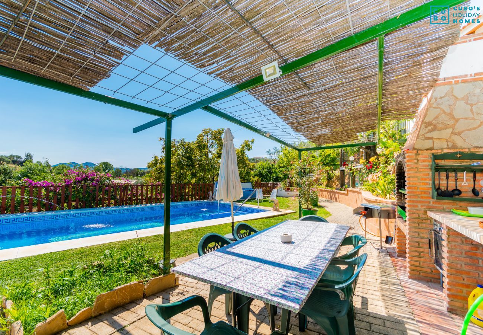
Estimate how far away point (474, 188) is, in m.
3.109
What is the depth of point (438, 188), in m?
3.318
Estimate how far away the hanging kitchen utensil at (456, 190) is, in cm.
319.5
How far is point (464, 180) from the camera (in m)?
3.154
